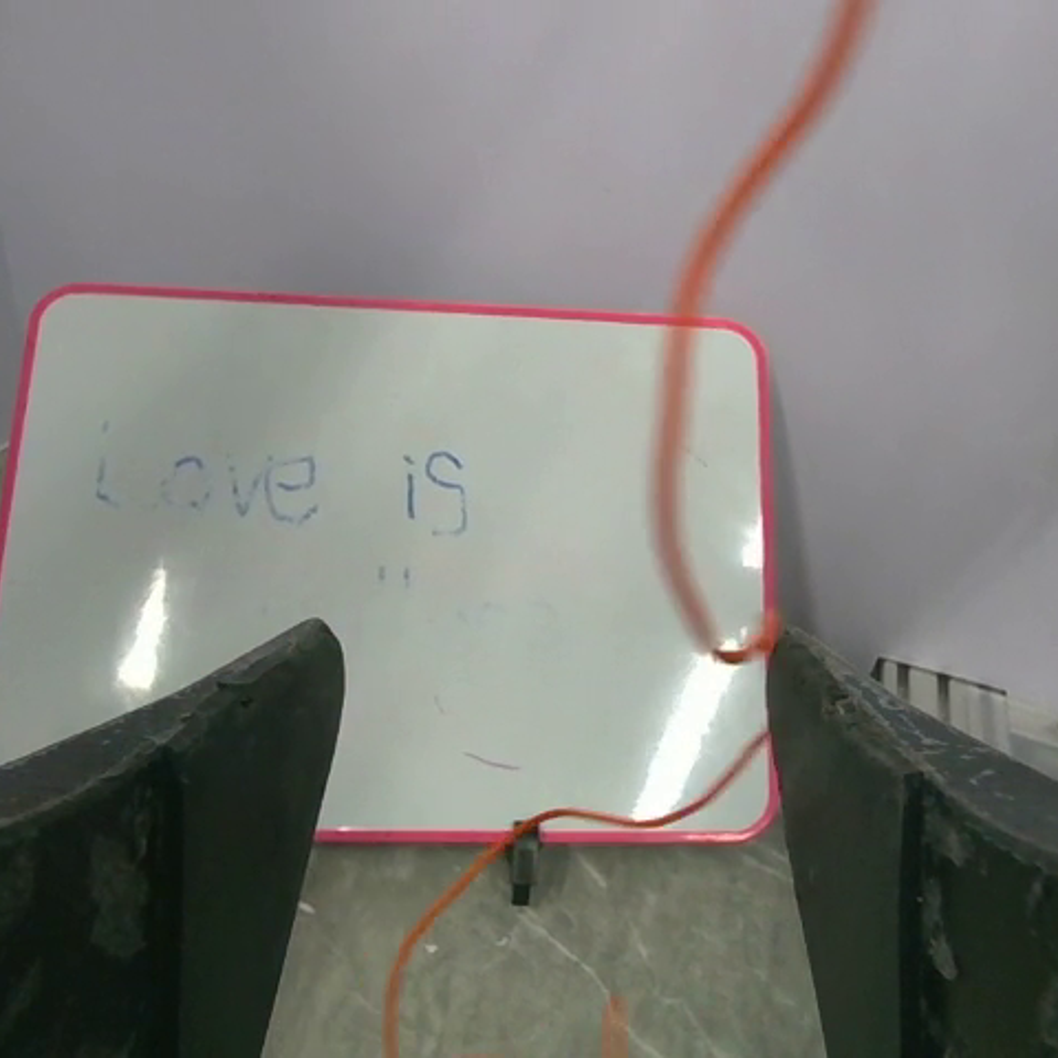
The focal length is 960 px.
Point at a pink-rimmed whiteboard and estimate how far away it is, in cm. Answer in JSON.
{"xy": [362, 463], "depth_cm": 52.5}
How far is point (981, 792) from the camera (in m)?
0.084
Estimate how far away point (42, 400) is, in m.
0.514
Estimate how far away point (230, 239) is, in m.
0.655
